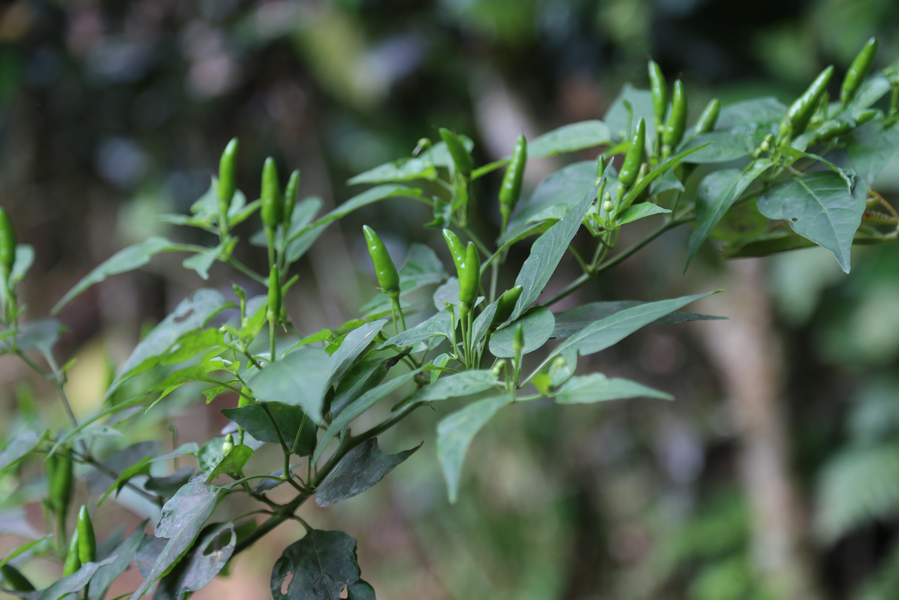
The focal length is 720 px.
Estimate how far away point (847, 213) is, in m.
0.17
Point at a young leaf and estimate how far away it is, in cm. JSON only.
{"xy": [120, 265], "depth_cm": 22.1}
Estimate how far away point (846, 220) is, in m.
0.17
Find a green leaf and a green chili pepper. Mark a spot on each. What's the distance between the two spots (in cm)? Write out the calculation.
Green leaf: at (611, 308), depth ≈ 18.0 cm
Green chili pepper: at (513, 180), depth ≈ 20.2 cm
Difference in the image plane ≈ 4.2 cm
Depth difference = 20.2 - 18.0 = 2.2 cm
Straight-line distance = √(difference in the image plane² + depth difference²) = √(4.2² + 2.2²) = 4.7 cm
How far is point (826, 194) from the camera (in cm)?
18.2
